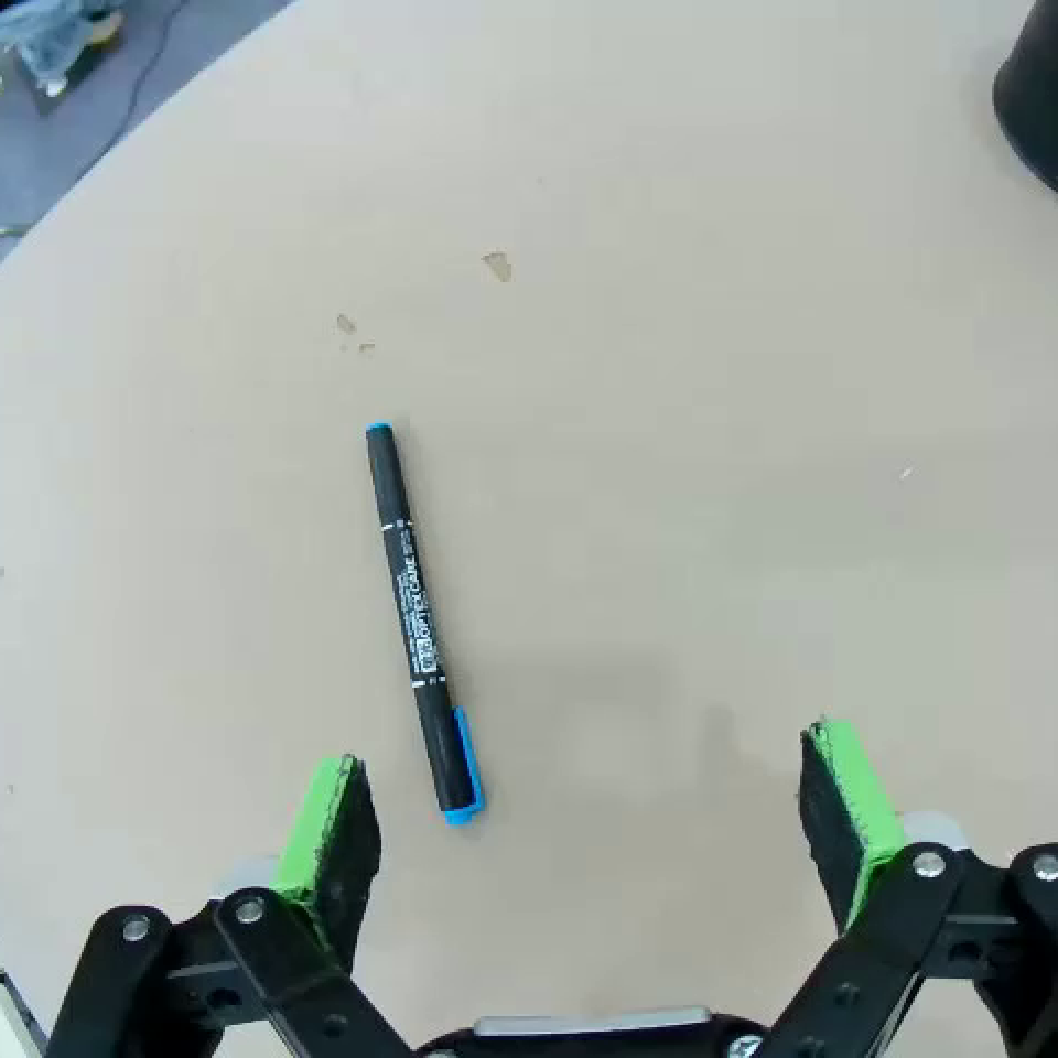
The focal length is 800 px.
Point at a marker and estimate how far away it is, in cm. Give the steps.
Location: (446, 726)
Edges: (374, 423), (465, 820)
Apparent size = √((465 − 374)² + (820 − 423)²) = 407 px
Real size ≈ 13.2 cm
Distance from the camera = focal length × real size / apparent size = 800 × 13.2 / 407 = 25.9 cm
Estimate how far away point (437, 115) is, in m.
0.276
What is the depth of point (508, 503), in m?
0.256
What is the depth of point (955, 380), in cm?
23.6
